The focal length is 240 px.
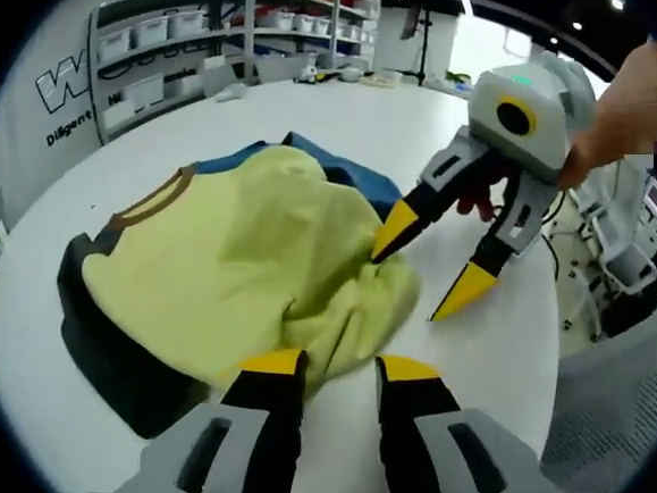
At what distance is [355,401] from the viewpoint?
11.1cm

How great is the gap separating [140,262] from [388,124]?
505 mm

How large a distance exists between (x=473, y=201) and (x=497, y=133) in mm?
72

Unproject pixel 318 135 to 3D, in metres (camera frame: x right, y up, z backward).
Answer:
(-0.019, 0.190, -0.384)

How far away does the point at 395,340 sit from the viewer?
13.8 cm

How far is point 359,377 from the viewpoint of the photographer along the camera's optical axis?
121 millimetres

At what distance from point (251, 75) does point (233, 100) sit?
173.8 cm

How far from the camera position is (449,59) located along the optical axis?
3541 millimetres

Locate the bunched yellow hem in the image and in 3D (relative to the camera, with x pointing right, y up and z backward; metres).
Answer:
(350, 317), at (0.013, -0.044, -0.145)

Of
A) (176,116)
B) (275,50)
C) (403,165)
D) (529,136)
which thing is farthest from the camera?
(275,50)

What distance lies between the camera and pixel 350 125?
0.44 metres

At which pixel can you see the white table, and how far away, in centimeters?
[486,362], 12.0 centimeters

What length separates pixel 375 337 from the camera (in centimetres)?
13.7

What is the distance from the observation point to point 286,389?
2.95 inches

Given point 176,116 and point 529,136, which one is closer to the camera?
point 529,136

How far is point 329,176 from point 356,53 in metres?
5.00

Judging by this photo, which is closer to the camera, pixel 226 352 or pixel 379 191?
pixel 226 352

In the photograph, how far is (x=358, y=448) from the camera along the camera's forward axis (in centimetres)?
9.1

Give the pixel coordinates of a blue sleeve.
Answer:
(355, 181)

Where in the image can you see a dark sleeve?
(100, 340)

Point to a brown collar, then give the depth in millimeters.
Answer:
(151, 201), 240 millimeters

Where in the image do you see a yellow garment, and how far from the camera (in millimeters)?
[236, 249], 170 millimeters

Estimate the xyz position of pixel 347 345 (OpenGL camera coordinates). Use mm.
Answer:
(11, -58, -133)
